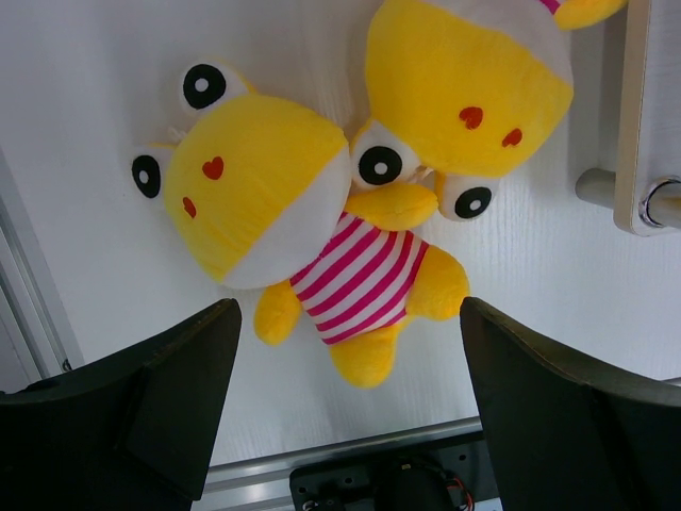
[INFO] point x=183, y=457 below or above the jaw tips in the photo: below
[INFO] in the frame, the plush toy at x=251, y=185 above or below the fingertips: above
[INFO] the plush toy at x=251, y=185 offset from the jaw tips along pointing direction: 2.7 inches
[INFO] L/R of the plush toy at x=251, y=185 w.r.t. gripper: left
